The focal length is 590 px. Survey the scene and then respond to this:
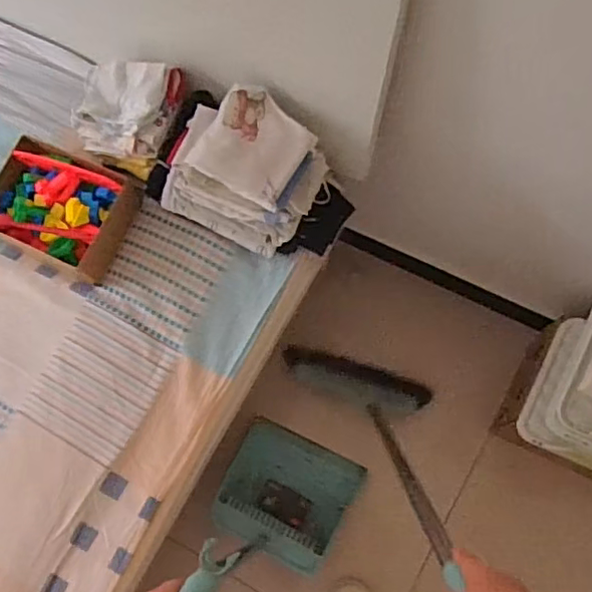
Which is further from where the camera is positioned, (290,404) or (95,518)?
(290,404)

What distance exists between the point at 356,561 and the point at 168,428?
56.9 cm

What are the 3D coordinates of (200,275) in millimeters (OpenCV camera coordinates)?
(-158, -30, 947)

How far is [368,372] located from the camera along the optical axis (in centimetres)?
131.1

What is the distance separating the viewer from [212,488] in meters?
1.19

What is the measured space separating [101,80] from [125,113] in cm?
6.7

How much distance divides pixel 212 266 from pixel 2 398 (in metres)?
0.40

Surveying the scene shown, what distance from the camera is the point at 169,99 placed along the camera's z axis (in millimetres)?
935

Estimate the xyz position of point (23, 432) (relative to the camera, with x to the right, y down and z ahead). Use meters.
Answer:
(-0.435, 0.218, 0.874)

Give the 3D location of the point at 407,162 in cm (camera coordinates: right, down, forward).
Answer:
(21.9, -26.1, 126.4)

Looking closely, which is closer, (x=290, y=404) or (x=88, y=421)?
(x=88, y=421)

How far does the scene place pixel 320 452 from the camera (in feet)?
4.24

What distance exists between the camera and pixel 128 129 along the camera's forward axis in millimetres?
902

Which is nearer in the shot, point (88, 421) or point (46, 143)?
point (88, 421)

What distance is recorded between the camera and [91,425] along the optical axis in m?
0.88

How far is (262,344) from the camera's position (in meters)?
0.94

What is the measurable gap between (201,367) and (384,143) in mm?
628

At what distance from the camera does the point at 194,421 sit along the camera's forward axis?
879mm

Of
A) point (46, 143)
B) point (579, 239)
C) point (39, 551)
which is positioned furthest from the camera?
point (579, 239)

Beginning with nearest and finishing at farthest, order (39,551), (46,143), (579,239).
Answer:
(39,551)
(46,143)
(579,239)

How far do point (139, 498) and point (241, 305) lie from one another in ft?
1.12

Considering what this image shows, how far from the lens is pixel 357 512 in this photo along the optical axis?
3.998 feet

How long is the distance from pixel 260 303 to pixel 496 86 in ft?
1.79
